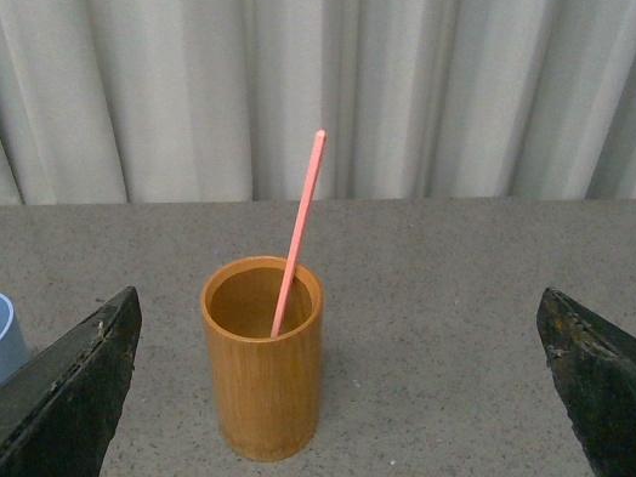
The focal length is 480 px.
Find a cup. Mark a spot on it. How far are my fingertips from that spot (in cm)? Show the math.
Where the fingertips would meet: pixel (328, 300), depth: about 10.0 cm
Cup: pixel (263, 376), depth: about 29.9 cm
Ahead = object depth - fingertip depth = 29.9 - 10.0 = 19.9 cm
Right of the fingertips: about -2.4 cm
Down from the fingertips: about 9.3 cm
Straight-line distance = sqrt(ahead^2 + right^2 + down^2) = sqrt(19.9^2 + (-2.4)^2 + 9.3^2) = 22.1 cm
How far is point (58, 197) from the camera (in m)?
0.644
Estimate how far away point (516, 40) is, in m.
0.568
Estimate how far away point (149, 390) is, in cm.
40.0
